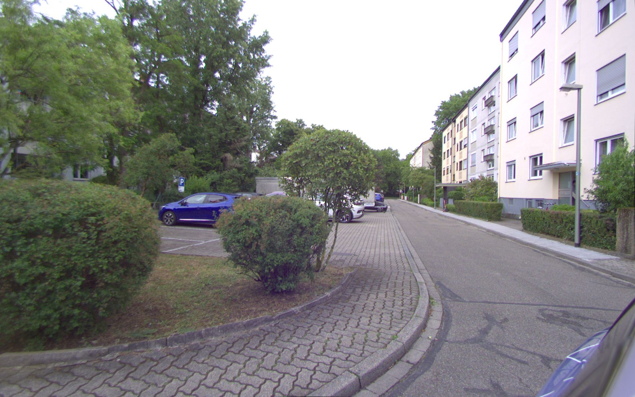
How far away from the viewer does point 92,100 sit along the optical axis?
6.95 metres

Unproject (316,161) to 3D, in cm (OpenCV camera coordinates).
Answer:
(5, -55, 571)

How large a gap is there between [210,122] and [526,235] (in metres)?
20.9

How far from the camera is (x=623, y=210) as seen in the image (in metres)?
7.91

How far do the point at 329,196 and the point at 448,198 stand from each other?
2917 centimetres

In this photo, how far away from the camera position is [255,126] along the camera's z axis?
47.9 metres

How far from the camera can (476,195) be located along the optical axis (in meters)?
25.7

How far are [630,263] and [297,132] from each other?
49.3m

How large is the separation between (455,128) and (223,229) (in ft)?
175

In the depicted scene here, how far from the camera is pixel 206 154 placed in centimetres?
2254

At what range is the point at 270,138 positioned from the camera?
2007 inches

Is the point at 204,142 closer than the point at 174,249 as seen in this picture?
No

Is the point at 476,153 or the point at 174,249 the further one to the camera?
the point at 476,153

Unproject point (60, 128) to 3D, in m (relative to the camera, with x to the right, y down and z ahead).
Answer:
(-5.12, -1.29, 6.65)

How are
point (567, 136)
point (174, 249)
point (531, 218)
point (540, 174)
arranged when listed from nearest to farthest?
point (174, 249) < point (531, 218) < point (567, 136) < point (540, 174)

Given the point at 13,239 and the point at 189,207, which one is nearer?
the point at 13,239

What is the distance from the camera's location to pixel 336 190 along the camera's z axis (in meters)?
5.75

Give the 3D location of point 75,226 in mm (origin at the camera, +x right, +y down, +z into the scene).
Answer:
(-2044, 260, 2828)

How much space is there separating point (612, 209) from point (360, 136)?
26.4ft

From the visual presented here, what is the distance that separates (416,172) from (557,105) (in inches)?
1467

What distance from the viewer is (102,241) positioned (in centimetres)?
292

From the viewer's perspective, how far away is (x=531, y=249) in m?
9.11

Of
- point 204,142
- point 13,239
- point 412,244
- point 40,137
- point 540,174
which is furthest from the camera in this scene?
point 204,142
